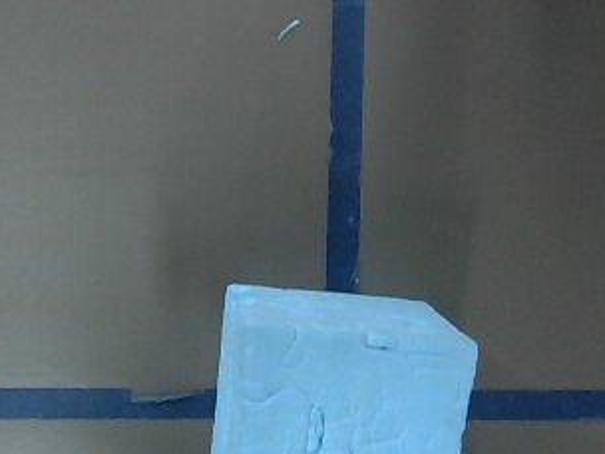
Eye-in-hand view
sensor-to-spot at x=80, y=222 distance (cm)	28.2
the spot at x=540, y=196 depth from viewpoint (cm)	29.6
depth of the spot at x=78, y=92 (cm)	27.6
